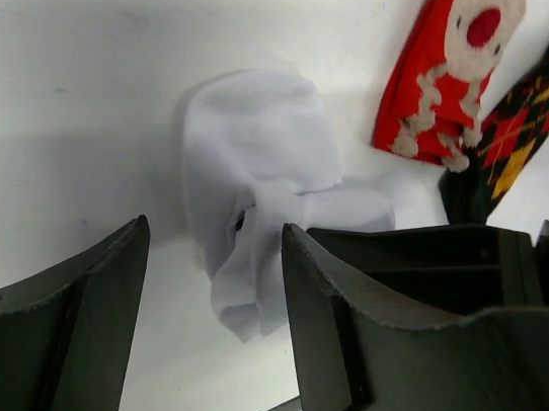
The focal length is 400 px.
- claw tip to the black-orange argyle sock at column 521, row 121 distance: 25.9 cm
- fingertips → the white sock at column 262, row 165: 4.4 cm
